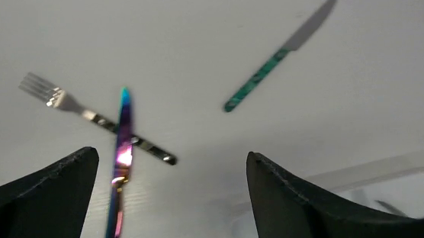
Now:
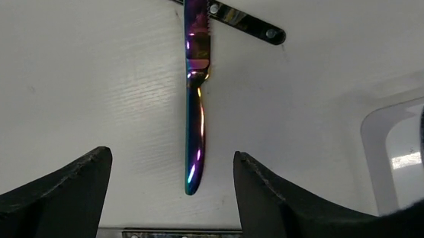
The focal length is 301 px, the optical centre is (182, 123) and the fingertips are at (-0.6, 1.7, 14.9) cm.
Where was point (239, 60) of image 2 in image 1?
[148, 172]
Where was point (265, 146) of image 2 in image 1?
[160, 231]
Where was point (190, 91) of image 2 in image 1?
[114, 189]
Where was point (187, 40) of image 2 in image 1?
[116, 156]
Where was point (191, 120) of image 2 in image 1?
[112, 209]
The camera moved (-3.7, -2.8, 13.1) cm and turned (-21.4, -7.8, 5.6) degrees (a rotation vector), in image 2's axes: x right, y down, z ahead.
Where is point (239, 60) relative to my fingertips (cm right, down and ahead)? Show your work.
Same point in image 1: (148, 172)
Lens distortion: small
Corrected for the turn = (148, 172) rotated by (21.4, 7.8, -5.6) degrees = (189, 59)
Shift in x = 189 − 239 = -50 px
Pixels from centre = 189 − 182 = 7 px
Depth = (focal length × move right − pixels from centre × move ahead) / shift = (301 × (-3.7) − 7 × 13.1) / (-50) = (-1113.7 − 91.7) / (-50) = -1205.4 / (-50) = 24.1 cm
Right of the camera = (x − centre x) × depth / focal length = (239 − 182) × 24.1 / 301 = 4.6 cm
Down from the camera = (y − centre y) × depth / focal length = (60 − 123) × 24.1 / 301 = -5.0 cm
From the fingertips = (right, down, depth) − fingertips = (4.6, -5.0, 24.1) − (-0.6, 1.7, 14.9) = (5.2, -6.7, 9.2) cm
Would closing now pinch that exact spot? no
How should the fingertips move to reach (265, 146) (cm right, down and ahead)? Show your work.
Same point in image 1: (160, 231)
Lens distortion: small
Corrected for the turn = (160, 231) rotated by (21.4, 7.8, -5.6) degrees = (206, 114)
Shift in x = 206 − 265 = -59 px
Pixels from centre = 206 − 182 = 24 px
Depth = (focal length × move right − pixels from centre × move ahead) / shift = (301 × (-3.7) − 24 × 13.1) / (-59) = (-1113.7 − 314.4) / (-59) = -1428.1 / (-59) = 24.2 cm
Right of the camera = (x − centre x) × depth / focal length = (265 − 182) × 24.2 / 301 = 6.7 cm
Down from the camera = (y − centre y) × depth / focal length = (146 − 123) × 24.2 / 301 = 1.8 cm
From the fingertips = (right, down, depth) − fingertips = (6.7, 1.8, 24.2) − (-0.6, 1.7, 14.9) = (7.3, 0.1, 9.3) cm
Would closing now pinch that exact spot? no
